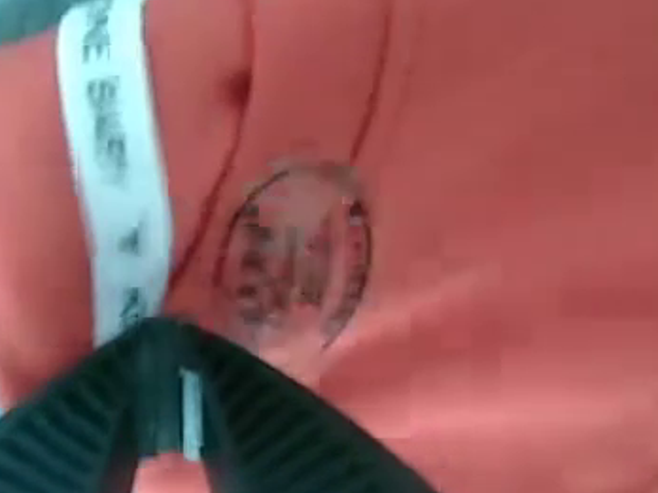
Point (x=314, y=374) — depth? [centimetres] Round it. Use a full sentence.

The distance between the lens and point (x=314, y=374) is 13 cm.

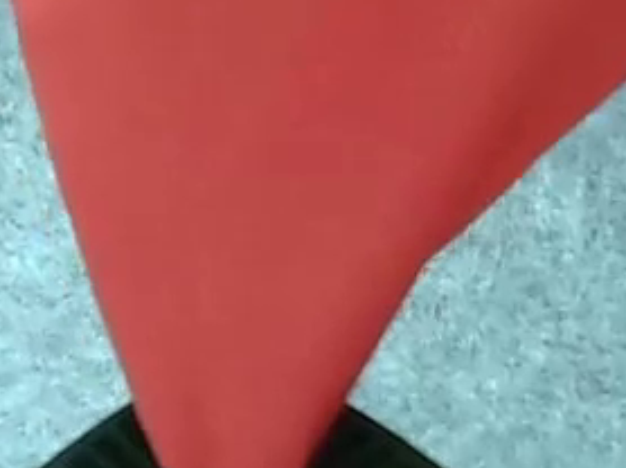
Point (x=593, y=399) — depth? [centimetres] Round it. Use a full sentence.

The distance between the lens and point (x=593, y=399) is 20 cm.

